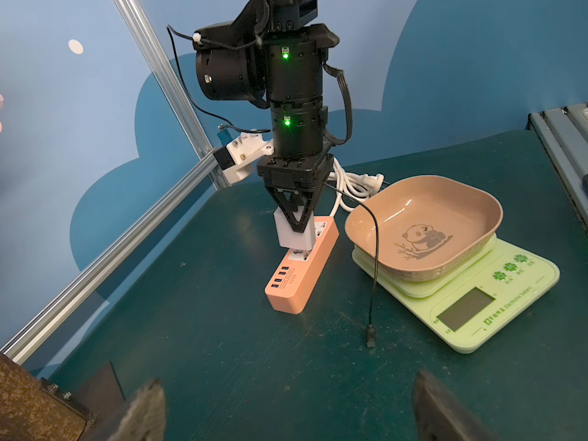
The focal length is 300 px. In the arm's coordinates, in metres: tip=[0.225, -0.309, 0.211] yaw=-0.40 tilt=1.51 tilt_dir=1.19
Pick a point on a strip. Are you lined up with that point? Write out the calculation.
Strip: at (293, 293)
Where the gripper would land if lowered vertically: below the image
Gap right in the image ≈ -0.054 m
Gap up in the image ≈ 0.207 m
Image right, in the arm's axes = (cos(yaw), sin(yaw)) = (cos(-0.40), sin(-0.40)) = (0.921, -0.389)
Image up, in the arm's axes = (-sin(yaw), cos(yaw)) = (0.389, 0.921)
Move = gap right × image right + gap up × image up = -0.054 × (0.921, -0.389) + 0.207 × (0.389, 0.921) = (0.031, 0.212) m
Target = tip + move = (0.225, -0.309) + (0.031, 0.212) = (0.256, -0.097) m
Length of the move = √(0.031² + 0.212²) = 0.214 m
Lined up (within 0.02 m)? 0.214 ≥ 0.02, so no
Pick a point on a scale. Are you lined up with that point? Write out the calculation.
Scale: at (465, 290)
Where the gripper would land if lowered vertically: below the image
Gap right in the image ≈ 0.124 m
Gap up in the image ≈ 0.160 m
Image right, in the arm's axes = (cos(yaw), sin(yaw)) = (cos(-0.40), sin(-0.40)) = (0.921, -0.389)
Image up, in the arm's axes = (-sin(yaw), cos(yaw)) = (0.389, 0.921)
Move = gap right × image right + gap up × image up = 0.124 × (0.921, -0.389) + 0.160 × (0.389, 0.921) = (0.176, 0.099) m
Target = tip + move = (0.225, -0.309) + (0.176, 0.099) = (0.401, -0.210) m
Length of the move = √(0.176² + 0.099²) = 0.202 m
Lined up (within 0.02 m)? 0.202 ≥ 0.02, so no
